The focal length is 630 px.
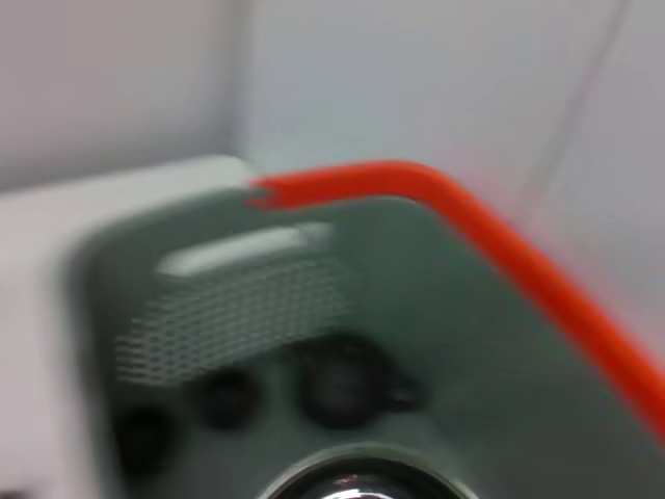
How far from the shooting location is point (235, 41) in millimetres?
689

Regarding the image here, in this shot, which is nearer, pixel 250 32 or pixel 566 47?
pixel 566 47

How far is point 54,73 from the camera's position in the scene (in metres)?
0.62

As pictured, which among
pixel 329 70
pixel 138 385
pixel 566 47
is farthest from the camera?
pixel 329 70

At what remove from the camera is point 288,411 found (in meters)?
0.49

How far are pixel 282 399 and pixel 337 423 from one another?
4.8 cm

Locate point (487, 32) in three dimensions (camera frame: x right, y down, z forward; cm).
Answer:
(9.5, -14.0, 40.5)

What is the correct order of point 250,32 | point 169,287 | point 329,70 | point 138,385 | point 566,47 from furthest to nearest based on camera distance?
point 250,32, point 329,70, point 138,385, point 169,287, point 566,47

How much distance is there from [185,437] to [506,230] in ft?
0.90

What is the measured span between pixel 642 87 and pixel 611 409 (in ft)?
0.58

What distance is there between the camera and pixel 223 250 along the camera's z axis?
0.41 m

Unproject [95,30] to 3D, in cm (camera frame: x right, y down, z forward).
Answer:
(-23.6, -21.4, 61.4)

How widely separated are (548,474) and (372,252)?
194 millimetres

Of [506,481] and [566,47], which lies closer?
[566,47]

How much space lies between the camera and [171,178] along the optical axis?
2.314 ft

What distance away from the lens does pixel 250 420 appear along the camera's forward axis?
48.1cm

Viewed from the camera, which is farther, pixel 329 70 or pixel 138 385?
pixel 329 70

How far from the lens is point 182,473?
0.45 meters

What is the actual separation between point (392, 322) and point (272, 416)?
12.3 cm

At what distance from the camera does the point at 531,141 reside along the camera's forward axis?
39.4cm

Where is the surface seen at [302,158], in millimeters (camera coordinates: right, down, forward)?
(-39, -101, 672)

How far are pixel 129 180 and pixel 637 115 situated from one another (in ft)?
1.74

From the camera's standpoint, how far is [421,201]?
447mm
